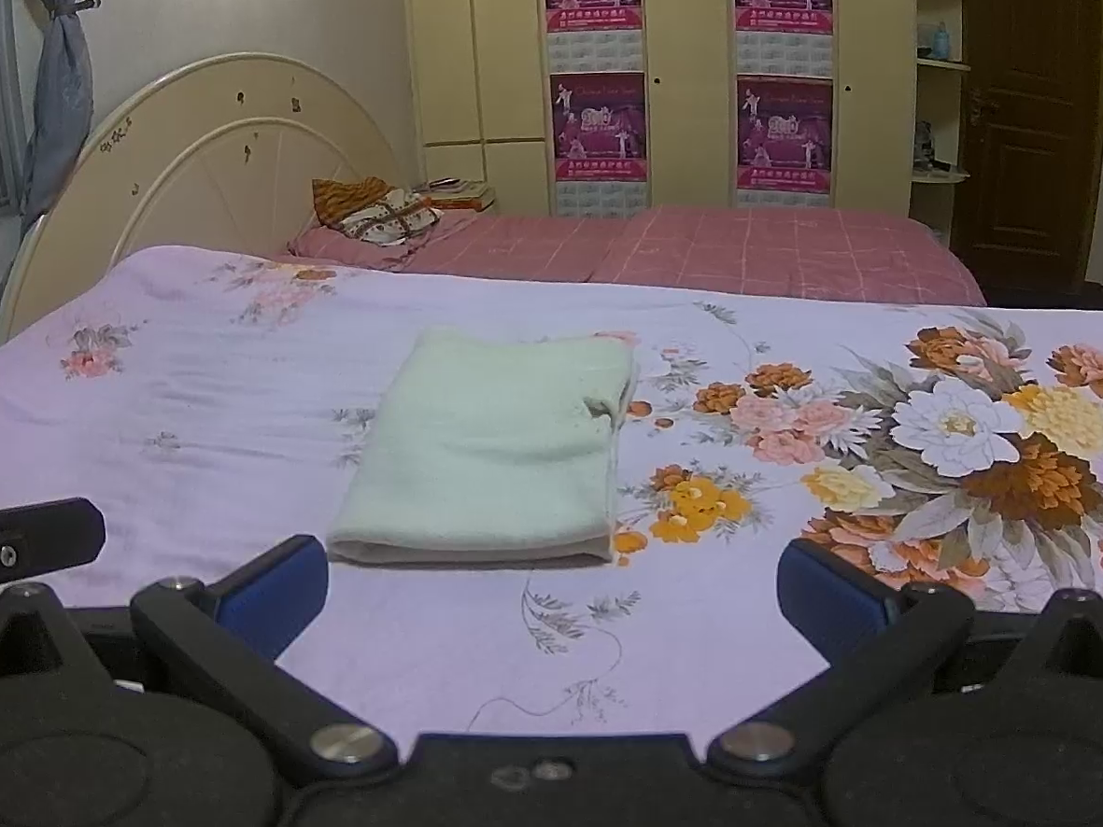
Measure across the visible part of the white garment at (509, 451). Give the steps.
Real size ~ 17.5 cm
Edge pixels: (367, 443), (614, 458)
Size in the image = sqrt((614 - 367)**2 + (458 - 443)**2) = 247 px
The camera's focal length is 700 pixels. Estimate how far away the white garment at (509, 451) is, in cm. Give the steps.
Distance = focal length * real size / size in the image = 700 * 17.5 / 247 = 49.6 cm
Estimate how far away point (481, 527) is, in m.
0.413
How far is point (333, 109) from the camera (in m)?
2.134
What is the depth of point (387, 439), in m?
0.485
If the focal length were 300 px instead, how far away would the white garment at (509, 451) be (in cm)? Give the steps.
Distance = focal length * real size / size in the image = 300 * 17.5 / 247 = 21.3 cm
